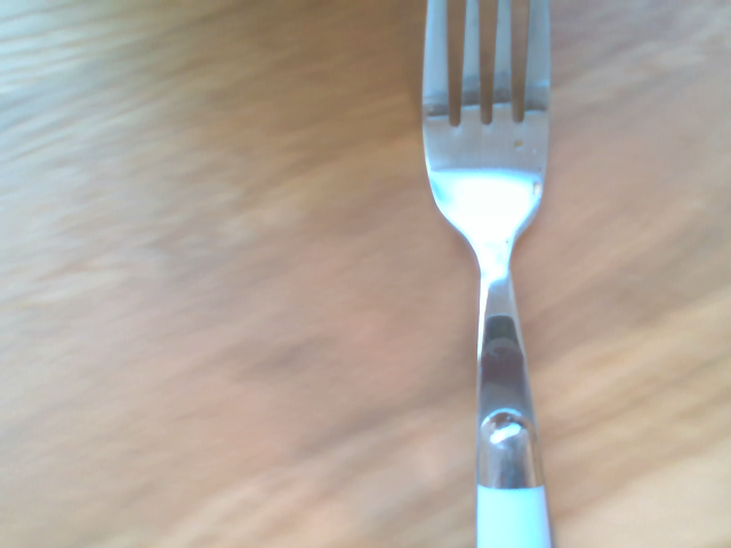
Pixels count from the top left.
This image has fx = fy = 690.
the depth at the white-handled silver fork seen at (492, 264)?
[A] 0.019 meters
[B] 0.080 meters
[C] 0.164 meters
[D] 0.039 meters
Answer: C
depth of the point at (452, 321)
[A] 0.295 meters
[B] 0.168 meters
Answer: B
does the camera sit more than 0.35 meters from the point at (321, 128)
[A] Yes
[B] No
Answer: B
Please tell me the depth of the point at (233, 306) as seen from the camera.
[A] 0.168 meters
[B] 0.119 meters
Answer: A
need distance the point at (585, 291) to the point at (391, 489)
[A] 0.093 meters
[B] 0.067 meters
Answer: B
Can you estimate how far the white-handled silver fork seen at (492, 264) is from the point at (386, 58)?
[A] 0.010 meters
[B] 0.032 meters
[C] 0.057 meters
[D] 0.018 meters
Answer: C
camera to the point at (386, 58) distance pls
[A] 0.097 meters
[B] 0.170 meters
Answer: B
